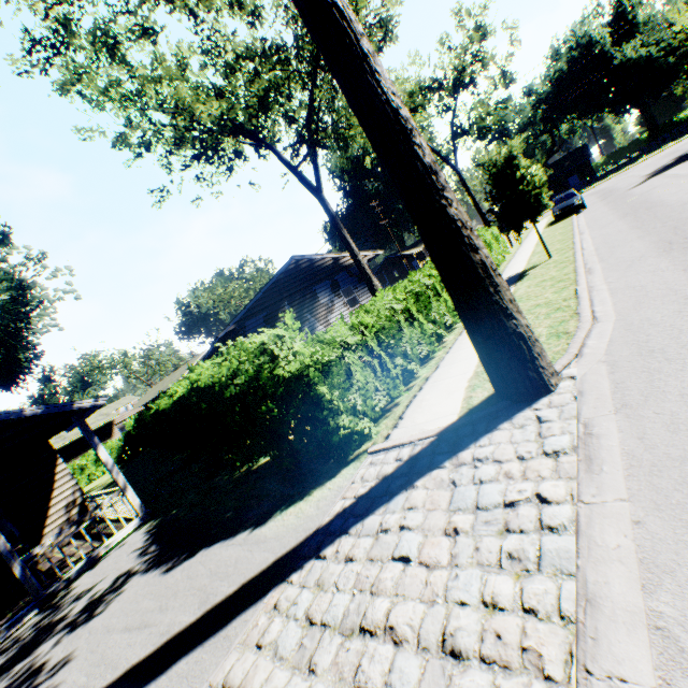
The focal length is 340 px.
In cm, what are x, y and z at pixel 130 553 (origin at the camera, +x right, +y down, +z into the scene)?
(-503, 492, 810)

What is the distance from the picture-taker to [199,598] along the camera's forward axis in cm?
486

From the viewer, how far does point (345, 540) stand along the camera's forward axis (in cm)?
428

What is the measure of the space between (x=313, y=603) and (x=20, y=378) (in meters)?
24.5

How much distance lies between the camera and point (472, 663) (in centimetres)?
233

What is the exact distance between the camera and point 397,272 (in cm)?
7500

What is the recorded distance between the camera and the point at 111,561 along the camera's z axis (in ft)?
27.1

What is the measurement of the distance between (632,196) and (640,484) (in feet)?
70.9

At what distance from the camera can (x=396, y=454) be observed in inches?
222

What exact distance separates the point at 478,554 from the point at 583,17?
79.2 m

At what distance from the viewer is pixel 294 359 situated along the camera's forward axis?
6.50m

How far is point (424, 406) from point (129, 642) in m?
5.70

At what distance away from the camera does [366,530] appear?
4223 mm

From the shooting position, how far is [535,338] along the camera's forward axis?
5.01 meters

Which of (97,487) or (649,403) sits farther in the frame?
(97,487)

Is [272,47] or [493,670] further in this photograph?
[272,47]

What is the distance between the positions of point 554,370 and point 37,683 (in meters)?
8.87

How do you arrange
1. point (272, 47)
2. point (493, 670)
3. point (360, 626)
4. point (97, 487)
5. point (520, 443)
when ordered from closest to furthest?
1. point (493, 670)
2. point (360, 626)
3. point (520, 443)
4. point (272, 47)
5. point (97, 487)

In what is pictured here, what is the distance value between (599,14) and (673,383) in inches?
2994

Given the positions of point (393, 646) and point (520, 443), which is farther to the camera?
point (520, 443)

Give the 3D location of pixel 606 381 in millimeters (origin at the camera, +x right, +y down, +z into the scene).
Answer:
(3420, 483, 4477)

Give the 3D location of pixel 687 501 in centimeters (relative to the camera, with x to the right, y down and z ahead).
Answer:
(256, 118, 257)

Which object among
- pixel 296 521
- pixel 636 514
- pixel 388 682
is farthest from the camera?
pixel 296 521
